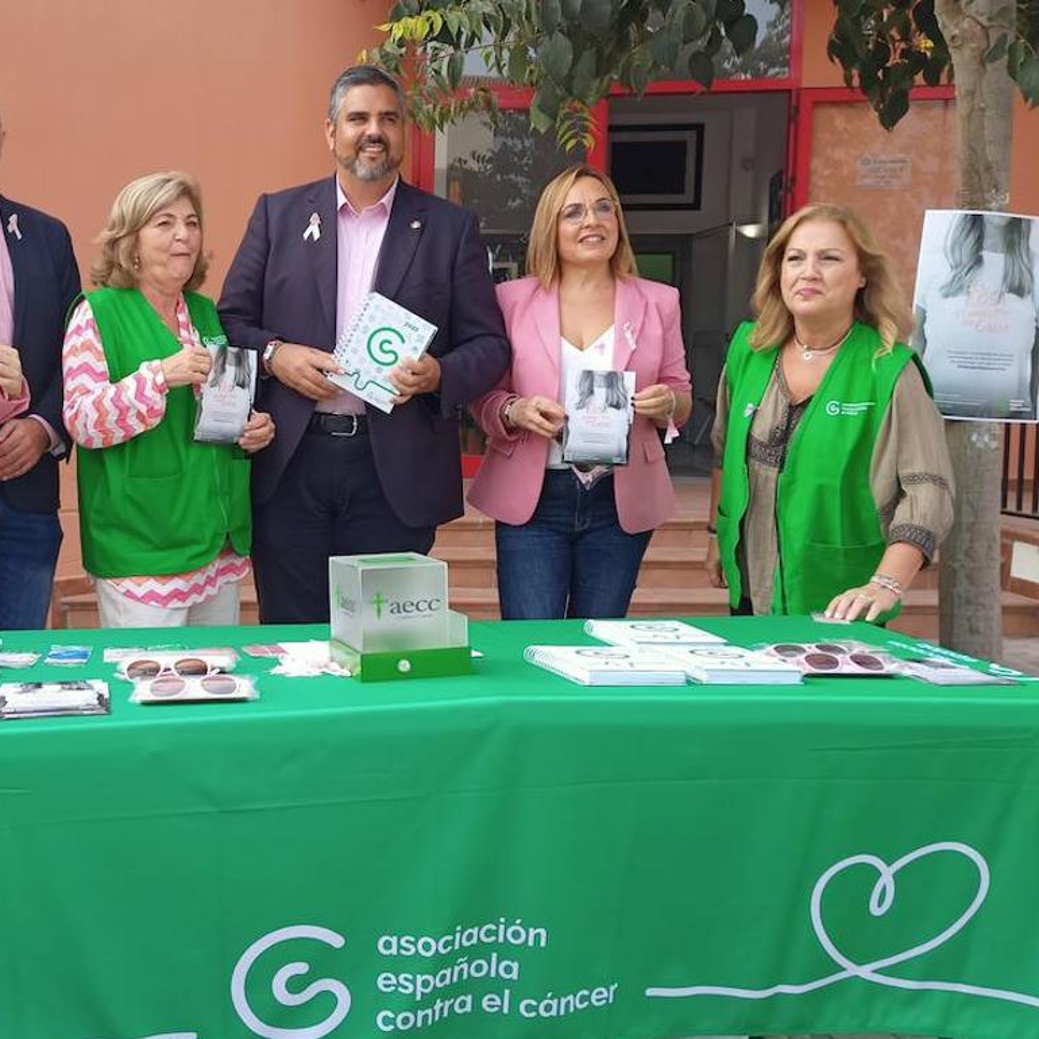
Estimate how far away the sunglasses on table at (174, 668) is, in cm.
244.7
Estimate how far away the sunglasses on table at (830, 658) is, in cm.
257.6
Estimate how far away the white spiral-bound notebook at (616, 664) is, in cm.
244.2
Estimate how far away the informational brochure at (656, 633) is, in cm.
285.2
